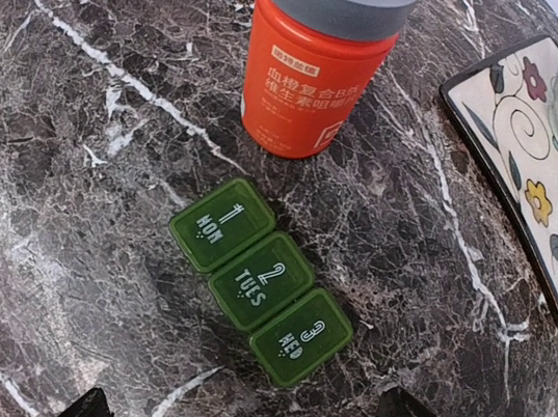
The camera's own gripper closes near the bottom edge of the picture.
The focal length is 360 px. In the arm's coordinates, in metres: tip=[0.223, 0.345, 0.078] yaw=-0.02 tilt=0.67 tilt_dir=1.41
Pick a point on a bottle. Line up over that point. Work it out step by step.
Bottle: pixel (322, 37)
Where the gripper would land: (230, 371)
Gap right in the image: about 0.021 m
Gap up in the image: about 0.108 m
Image right, in the arm's axes = (cos(yaw), sin(yaw)) = (cos(-0.02), sin(-0.02)) = (1.000, -0.020)
Image up, in the arm's axes = (-sin(yaw), cos(yaw)) = (0.020, 1.000)
Move = gap right * image right + gap up * image up = 0.021 * (1.000, -0.020) + 0.108 * (0.020, 1.000) = (0.023, 0.108) m
Target = tip + move = (0.223, 0.345) + (0.023, 0.108) = (0.246, 0.453) m
Distance to move = sqrt(0.023^2 + 0.108^2) = 0.110 m
Lined up before moving (within 0.02 m)? 0.110 >= 0.02, so no
